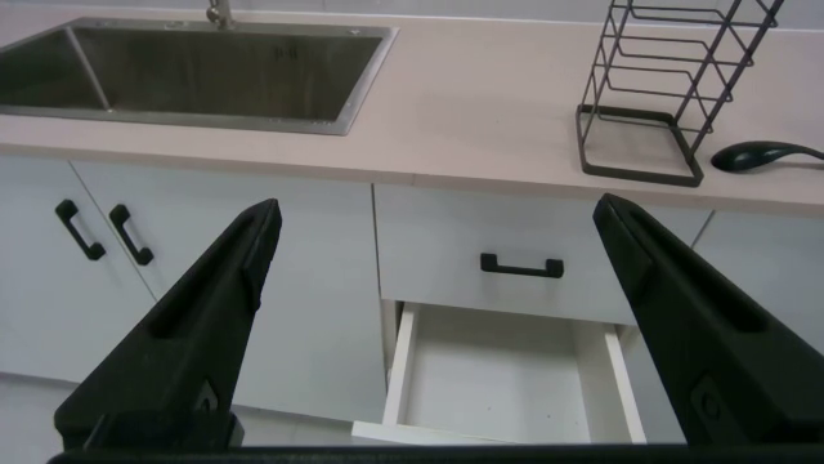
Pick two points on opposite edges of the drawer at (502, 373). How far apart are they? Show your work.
Actual size ≈ 31.7 cm
Endpoints: (392, 373), (626, 373)
Apparent size = 626 − 392 = 234 px
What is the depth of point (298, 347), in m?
0.702
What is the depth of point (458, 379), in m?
0.692
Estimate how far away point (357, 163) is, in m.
0.447
